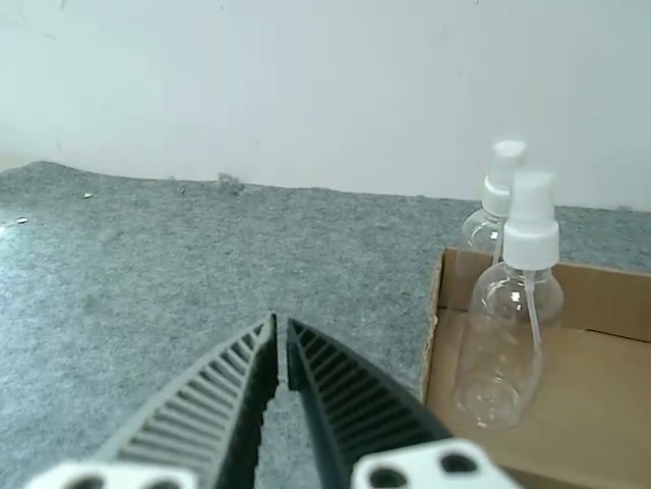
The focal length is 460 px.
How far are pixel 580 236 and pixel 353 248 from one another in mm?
232

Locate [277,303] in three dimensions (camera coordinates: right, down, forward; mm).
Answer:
(-43, 51, 423)

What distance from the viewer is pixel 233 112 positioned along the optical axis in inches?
21.68

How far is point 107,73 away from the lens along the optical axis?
1.847ft

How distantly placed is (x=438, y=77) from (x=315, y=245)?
21.3 cm

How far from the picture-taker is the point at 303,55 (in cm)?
48.9

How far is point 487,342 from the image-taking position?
273mm

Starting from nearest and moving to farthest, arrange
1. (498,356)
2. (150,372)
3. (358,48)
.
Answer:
(498,356)
(150,372)
(358,48)

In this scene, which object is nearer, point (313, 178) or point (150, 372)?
point (150, 372)

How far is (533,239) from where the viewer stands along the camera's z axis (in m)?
0.229

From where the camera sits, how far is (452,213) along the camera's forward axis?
52.4cm

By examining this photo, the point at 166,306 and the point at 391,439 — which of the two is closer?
the point at 391,439

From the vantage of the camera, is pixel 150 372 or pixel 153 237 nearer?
pixel 150 372

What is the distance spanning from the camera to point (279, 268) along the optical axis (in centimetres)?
46.2

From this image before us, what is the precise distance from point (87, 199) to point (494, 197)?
1.596ft

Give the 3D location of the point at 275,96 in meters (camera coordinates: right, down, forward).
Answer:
(-0.056, -0.172, 0.524)

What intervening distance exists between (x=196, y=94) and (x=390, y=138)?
0.235 metres

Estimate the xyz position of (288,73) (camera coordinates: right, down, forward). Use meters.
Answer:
(-0.039, -0.190, 0.504)

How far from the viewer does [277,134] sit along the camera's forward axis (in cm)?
55.5

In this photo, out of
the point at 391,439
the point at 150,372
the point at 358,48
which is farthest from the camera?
the point at 358,48

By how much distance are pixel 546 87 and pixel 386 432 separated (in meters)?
0.463

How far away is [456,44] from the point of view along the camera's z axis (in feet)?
1.469

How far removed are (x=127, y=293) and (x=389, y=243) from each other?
264 mm
